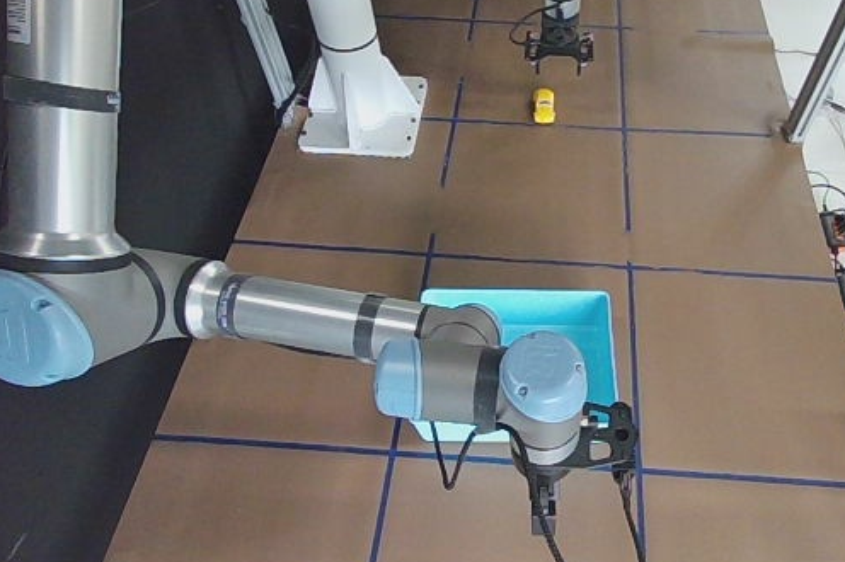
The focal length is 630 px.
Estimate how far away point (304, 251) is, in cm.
126.2
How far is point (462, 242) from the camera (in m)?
1.27
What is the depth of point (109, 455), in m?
1.08
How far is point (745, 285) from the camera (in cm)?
121.8
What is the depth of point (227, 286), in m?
0.72
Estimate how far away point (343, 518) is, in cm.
96.6
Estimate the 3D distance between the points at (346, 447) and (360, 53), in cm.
78.5
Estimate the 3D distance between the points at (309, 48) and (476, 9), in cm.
57.0
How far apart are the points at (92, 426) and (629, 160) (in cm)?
114.1
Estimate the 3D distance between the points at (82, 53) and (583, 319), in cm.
83.0
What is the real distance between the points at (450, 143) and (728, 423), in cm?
84.0
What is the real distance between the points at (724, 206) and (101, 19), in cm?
112.3
